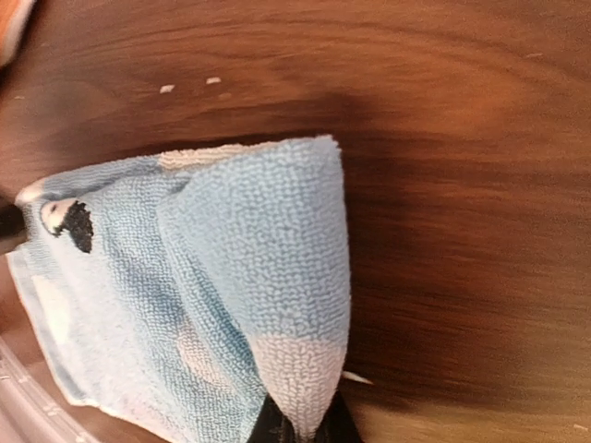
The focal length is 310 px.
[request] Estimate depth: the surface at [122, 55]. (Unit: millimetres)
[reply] Roughly 109 mm
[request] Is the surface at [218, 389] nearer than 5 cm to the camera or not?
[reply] No
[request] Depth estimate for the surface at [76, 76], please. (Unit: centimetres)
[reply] Roughly 12.2 cm
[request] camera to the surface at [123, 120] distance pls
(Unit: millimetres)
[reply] Roughly 113 mm
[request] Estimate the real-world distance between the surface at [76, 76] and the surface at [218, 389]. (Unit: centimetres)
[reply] Roughly 16.3 cm
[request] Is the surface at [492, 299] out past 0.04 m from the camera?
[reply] Yes
